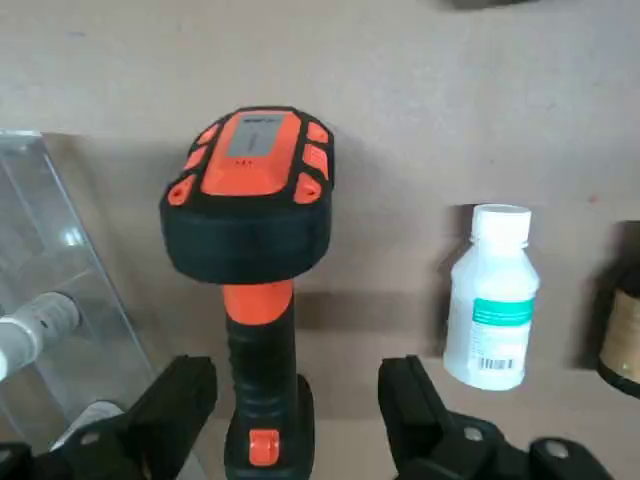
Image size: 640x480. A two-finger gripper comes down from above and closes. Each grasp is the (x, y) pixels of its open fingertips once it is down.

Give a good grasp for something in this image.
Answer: [[425, 317], [538, 261]]

